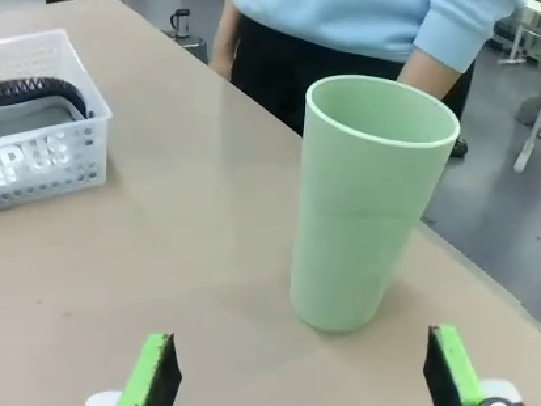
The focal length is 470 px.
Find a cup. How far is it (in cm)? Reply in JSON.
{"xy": [367, 204], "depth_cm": 24.6}
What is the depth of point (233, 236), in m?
0.389
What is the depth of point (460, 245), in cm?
177.2
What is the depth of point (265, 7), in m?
0.622
